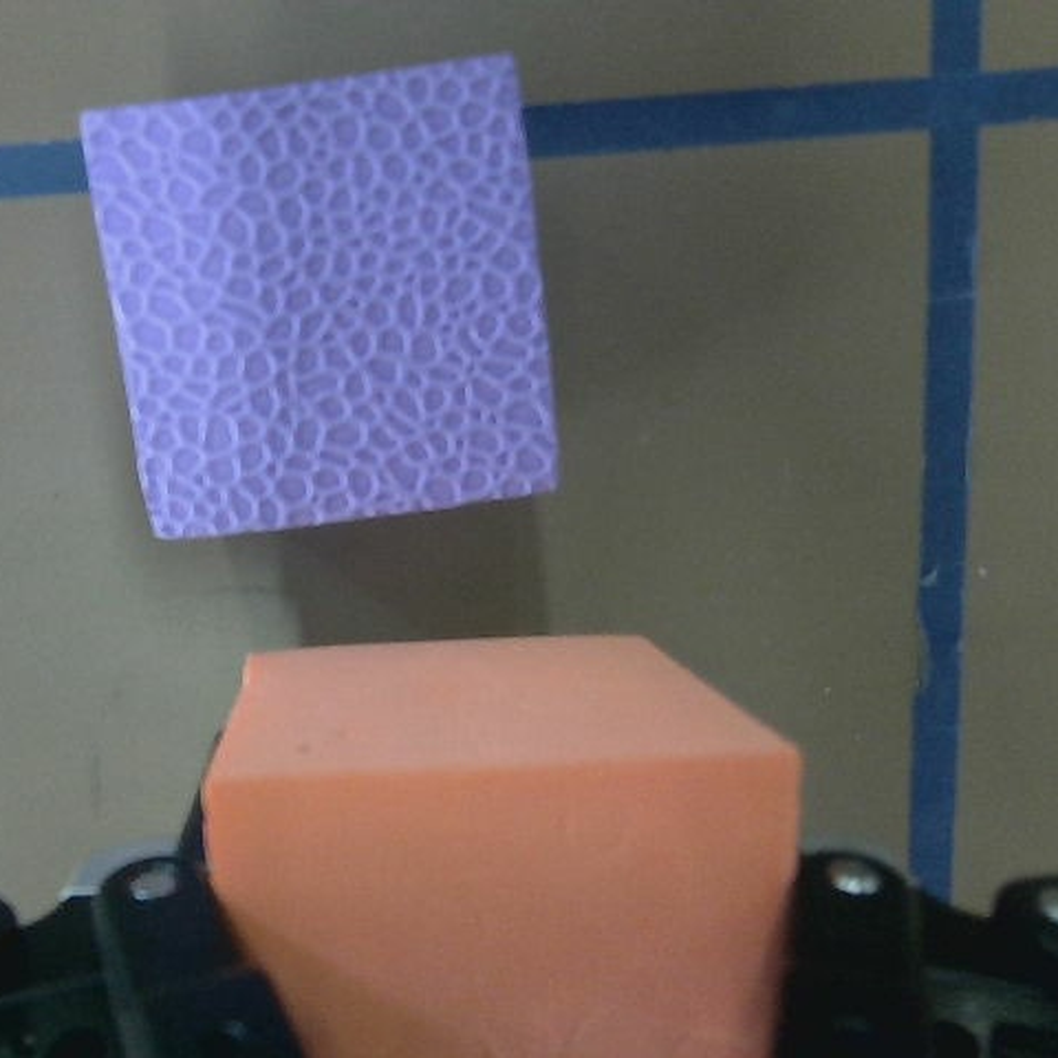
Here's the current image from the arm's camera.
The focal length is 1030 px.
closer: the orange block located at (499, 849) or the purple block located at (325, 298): orange block
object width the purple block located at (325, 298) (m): 0.06
